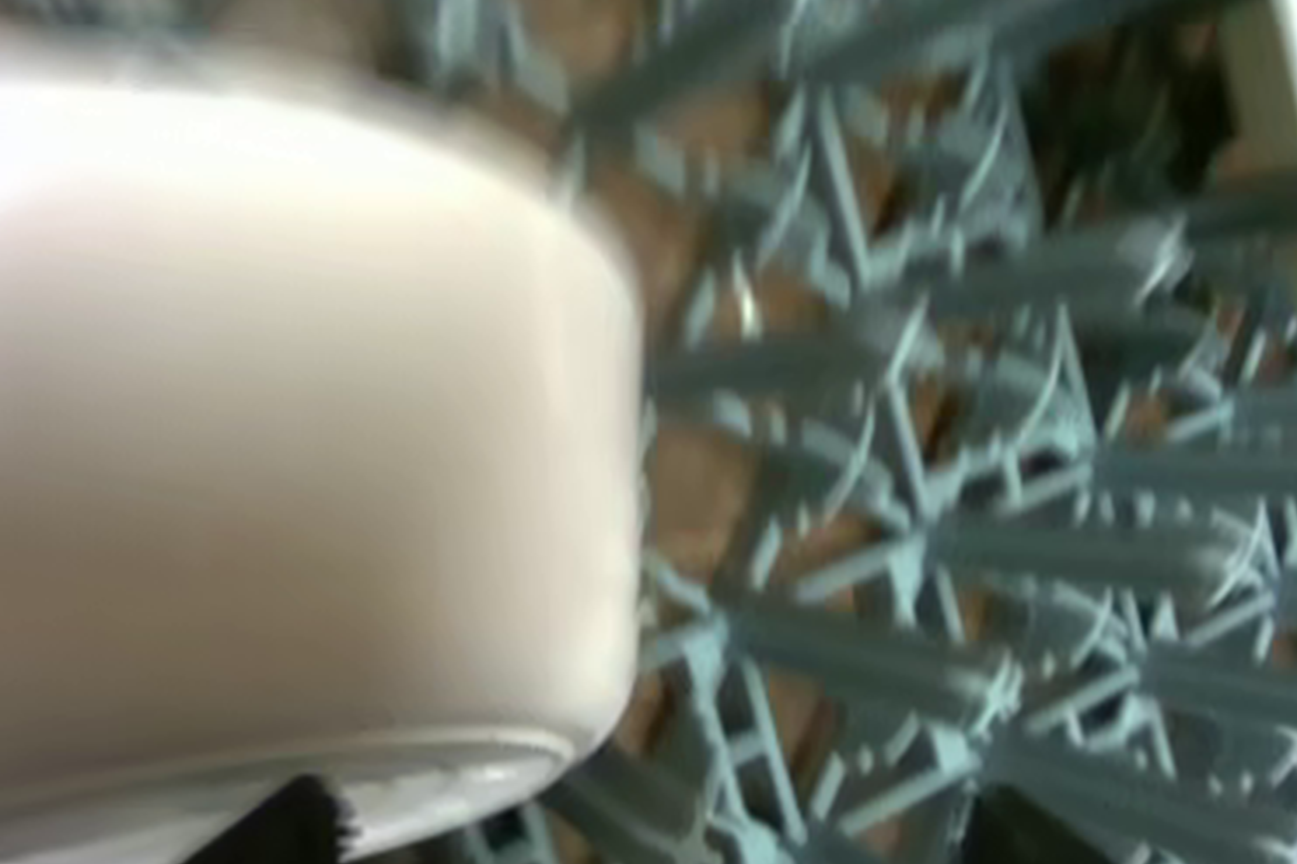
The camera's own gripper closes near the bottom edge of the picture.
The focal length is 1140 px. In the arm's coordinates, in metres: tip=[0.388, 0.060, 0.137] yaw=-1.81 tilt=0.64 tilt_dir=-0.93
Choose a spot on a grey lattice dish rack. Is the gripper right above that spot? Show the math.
Grey lattice dish rack: at (987, 274)
Spot straight below the gripper: (356, 642)
Gap right in the image: about 0.112 m
Gap up in the image: about 0.071 m
Image right, in the arm's axes = (cos(yaw), sin(yaw)) = (cos(-1.81), sin(-1.81)) = (-0.237, -0.972)
Image up, in the arm's axes = (-sin(yaw), cos(yaw)) = (0.972, -0.237)
Move = gap right * image right + gap up * image up = 0.112 * (-0.237, -0.972) + 0.071 * (0.972, -0.237) = (0.042, -0.126) m
Goal = tip + move = (0.388, 0.060) + (0.042, -0.126) = (0.430, -0.066) m
Length of the move = sqrt(0.042^2 + (-0.126)^2) = 0.133 m
Lined up (within 0.02 m)? 0.133 >= 0.02, so no
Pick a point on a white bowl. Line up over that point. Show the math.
White bowl: at (92, 390)
Spot straight below the gripper: (356, 642)
Gap right in the image: about -0.043 m
Gap up in the image: about 0.038 m
Image right, in the arm's axes = (cos(yaw), sin(yaw)) = (cos(-1.81), sin(-1.81)) = (-0.237, -0.972)
Image up, in the arm's axes = (-sin(yaw), cos(yaw)) = (0.972, -0.237)
Move = gap right * image right + gap up * image up = -0.043 * (-0.237, -0.972) + 0.038 * (0.972, -0.237) = (0.047, 0.033) m
Goal = tip + move = (0.388, 0.060) + (0.047, 0.033) = (0.435, 0.093) m
Length of the move = sqrt(0.047^2 + 0.033^2) = 0.057 m
Lined up already (within 0.02 m)? 0.057 >= 0.02, so no
